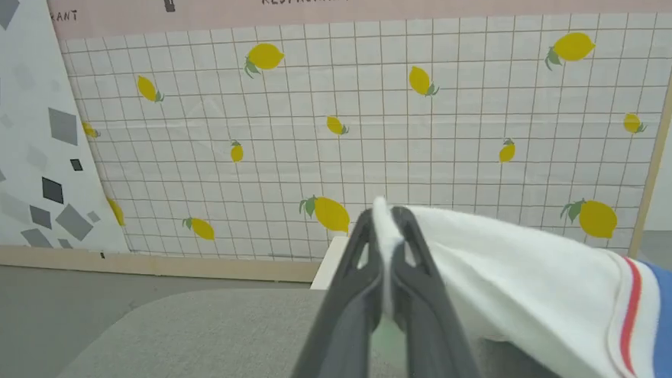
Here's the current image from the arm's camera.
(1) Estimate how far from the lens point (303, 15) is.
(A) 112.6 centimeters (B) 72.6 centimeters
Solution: (B)
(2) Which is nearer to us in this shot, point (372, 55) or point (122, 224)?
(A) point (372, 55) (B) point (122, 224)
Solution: (A)
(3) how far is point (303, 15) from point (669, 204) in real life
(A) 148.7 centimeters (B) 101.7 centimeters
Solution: (B)
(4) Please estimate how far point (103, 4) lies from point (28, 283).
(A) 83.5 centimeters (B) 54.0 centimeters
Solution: (A)
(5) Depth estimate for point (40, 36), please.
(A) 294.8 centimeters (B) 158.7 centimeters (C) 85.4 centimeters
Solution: (C)
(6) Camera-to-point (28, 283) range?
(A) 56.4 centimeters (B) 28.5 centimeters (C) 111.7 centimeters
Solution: (C)
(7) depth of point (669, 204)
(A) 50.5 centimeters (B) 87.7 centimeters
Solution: (B)
